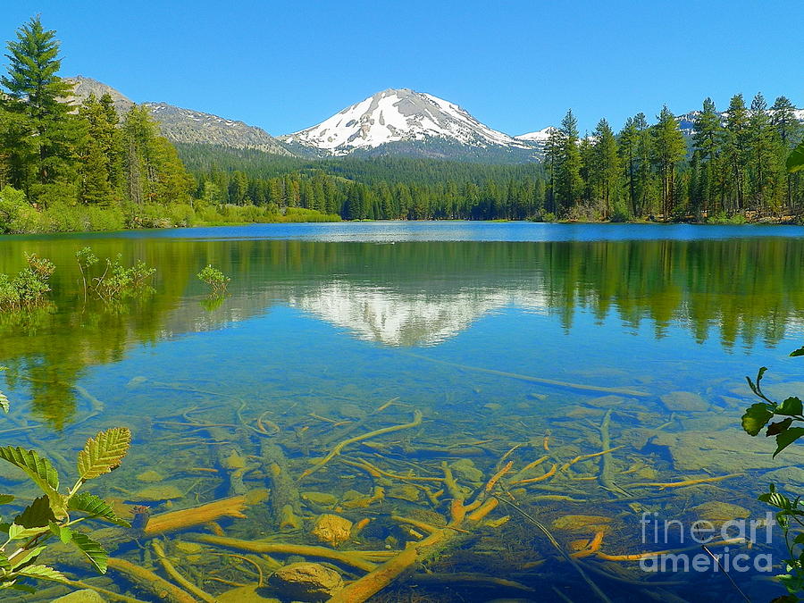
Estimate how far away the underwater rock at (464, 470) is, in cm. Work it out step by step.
Edge pixels: (457, 459), (479, 483)
Actual size ~ 32.3 cm
Size in the image = sqrt((479 - 457)**2 + (483 - 459)**2) = 33 px
Focal length ~ 570 px
Distance from the camera = focal length * actual size / size in the image = 570 * 32.3 / 33 = 557.9 cm
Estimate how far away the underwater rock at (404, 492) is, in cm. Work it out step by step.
Edge pixels: (389, 490), (420, 496)
Actual size ~ 29.7 cm
Size in the image = sqrt((420 - 389)**2 + (496 - 490)**2) = 32 px
Distance from the camera = focal length * actual size / size in the image = 570 * 29.7 / 32 = 529.0 cm
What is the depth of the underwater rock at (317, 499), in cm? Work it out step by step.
Edge pixels: (300, 496), (338, 500)
Actual size ~ 34.8 cm
Size in the image = sqrt((338 - 300)**2 + (500 - 496)**2) = 38 px
Distance from the camera = focal length * actual size / size in the image = 570 * 34.8 / 38 = 522.0 cm
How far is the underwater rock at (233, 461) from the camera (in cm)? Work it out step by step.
Edge pixels: (221, 460), (245, 460)
Actual size ~ 26.2 cm
Size in the image = 245 - 221 = 24 px
Distance from the camera = focal length * actual size / size in the image = 570 * 26.2 / 24 = 622.2 cm
